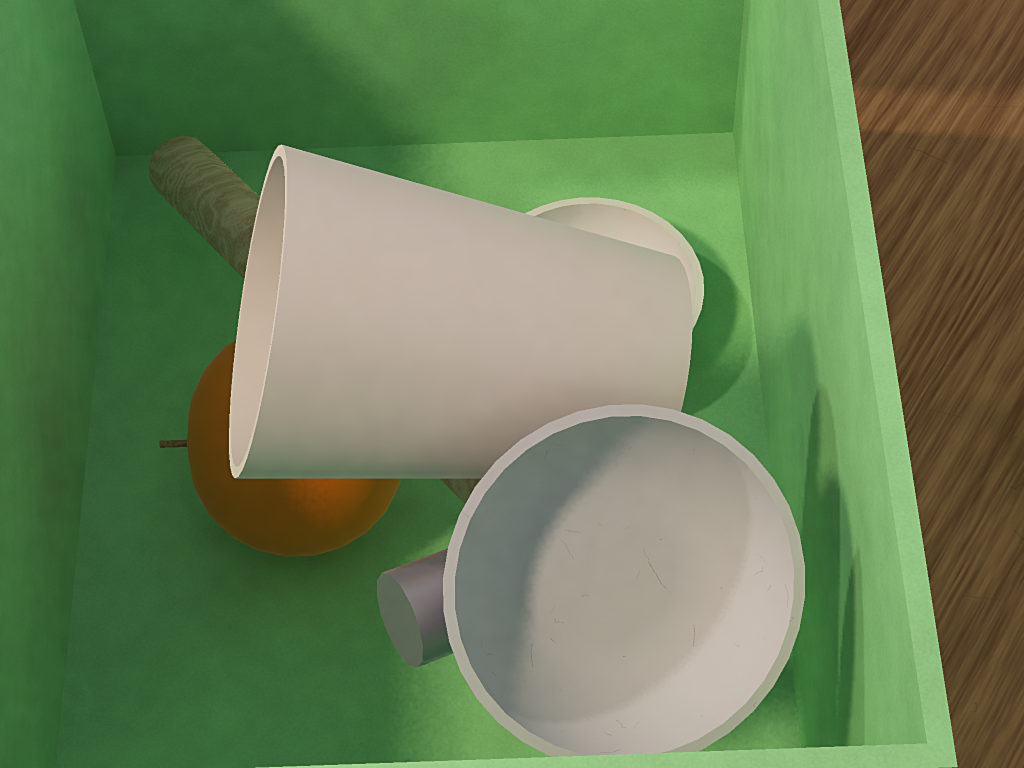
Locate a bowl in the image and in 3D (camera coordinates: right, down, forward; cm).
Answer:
(624, 584), at (3.0, 5.4, 58.3)

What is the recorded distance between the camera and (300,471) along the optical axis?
57.6 cm

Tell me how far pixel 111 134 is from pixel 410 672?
26.4 centimetres

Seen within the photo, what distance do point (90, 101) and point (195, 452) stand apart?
0.569ft

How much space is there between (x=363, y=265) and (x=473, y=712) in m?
0.23

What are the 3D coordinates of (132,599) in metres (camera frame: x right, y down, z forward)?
(-0.133, 0.075, 0.760)

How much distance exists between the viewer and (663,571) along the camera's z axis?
58.4cm

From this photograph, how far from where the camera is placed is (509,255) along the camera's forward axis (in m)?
0.57

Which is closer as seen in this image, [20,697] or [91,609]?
[20,697]

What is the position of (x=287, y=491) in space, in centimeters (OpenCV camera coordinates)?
(-7.3, 3.5, 71.2)

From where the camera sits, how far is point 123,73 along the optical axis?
2.741ft

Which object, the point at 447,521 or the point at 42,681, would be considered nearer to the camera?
the point at 42,681

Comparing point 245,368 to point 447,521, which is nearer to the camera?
point 245,368

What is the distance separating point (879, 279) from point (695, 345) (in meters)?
0.26

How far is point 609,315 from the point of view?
1.890ft

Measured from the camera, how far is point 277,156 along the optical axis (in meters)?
0.59

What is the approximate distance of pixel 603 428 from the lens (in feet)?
1.85

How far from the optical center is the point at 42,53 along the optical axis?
74.6cm
